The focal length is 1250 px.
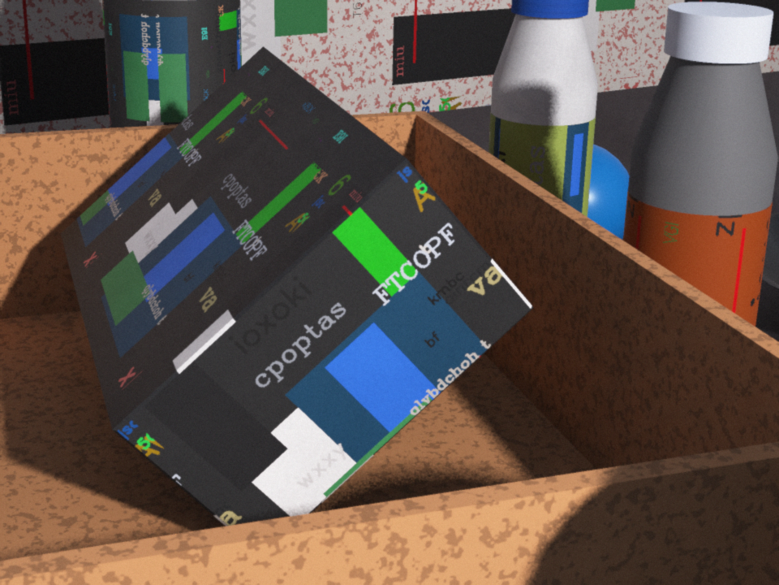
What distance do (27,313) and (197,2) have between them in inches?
5.85

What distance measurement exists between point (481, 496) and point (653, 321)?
0.131 meters

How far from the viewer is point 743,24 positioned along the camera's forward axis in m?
0.353

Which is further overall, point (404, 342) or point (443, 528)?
point (404, 342)

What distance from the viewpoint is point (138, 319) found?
1.143ft

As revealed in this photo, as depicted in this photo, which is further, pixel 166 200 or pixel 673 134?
pixel 166 200

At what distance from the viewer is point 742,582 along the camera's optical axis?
254 millimetres

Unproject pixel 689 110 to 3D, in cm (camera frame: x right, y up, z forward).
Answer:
(8.7, 5.3, 36.2)

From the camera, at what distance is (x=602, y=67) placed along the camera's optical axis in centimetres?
94.7

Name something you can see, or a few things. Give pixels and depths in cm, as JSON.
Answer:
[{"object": "box", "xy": [277, 296], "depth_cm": 31.1}]

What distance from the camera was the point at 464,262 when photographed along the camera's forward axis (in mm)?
324

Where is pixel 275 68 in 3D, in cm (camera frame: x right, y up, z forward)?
(-3.9, 7.6, 42.3)

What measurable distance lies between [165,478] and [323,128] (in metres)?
0.115

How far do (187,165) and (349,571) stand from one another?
0.219m

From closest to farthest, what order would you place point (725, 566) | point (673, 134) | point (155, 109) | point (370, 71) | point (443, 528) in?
point (443, 528) → point (725, 566) → point (673, 134) → point (155, 109) → point (370, 71)

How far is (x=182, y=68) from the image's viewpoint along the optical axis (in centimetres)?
53.4

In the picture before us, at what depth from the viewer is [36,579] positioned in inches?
8.01

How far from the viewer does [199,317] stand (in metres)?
0.324
